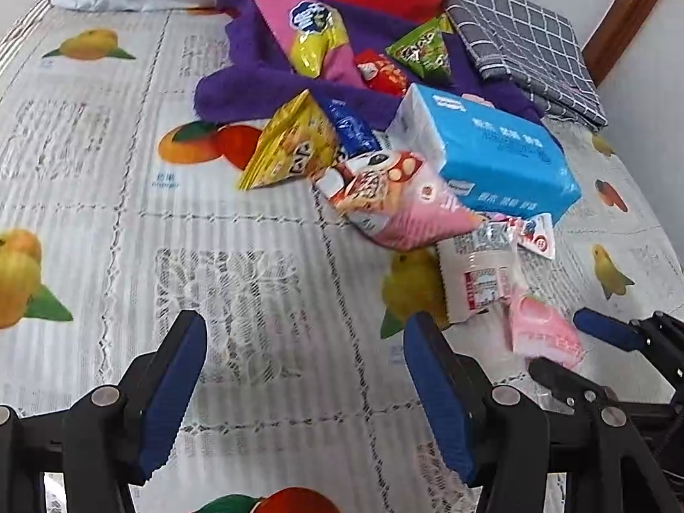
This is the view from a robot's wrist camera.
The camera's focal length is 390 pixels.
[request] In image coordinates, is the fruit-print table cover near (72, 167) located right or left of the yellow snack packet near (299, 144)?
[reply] left
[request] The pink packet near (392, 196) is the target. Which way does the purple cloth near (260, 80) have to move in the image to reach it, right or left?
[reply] right
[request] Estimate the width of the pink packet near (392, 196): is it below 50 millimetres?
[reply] no
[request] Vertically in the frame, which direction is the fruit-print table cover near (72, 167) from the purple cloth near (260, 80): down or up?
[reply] down
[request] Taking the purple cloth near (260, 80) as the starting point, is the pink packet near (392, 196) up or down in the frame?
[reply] down
